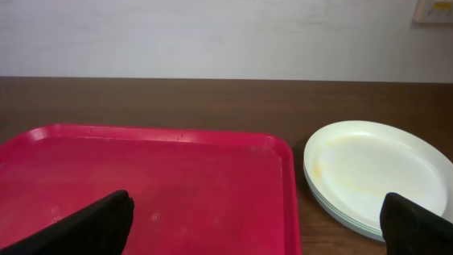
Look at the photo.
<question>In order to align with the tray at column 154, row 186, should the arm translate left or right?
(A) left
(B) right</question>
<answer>A</answer>
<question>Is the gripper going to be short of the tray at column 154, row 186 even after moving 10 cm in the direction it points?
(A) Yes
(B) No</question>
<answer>A</answer>
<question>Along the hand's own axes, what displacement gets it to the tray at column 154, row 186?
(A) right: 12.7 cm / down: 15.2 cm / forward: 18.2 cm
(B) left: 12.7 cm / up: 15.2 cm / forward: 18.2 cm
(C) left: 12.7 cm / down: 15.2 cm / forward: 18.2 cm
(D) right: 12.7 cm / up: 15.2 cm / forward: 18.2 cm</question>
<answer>C</answer>
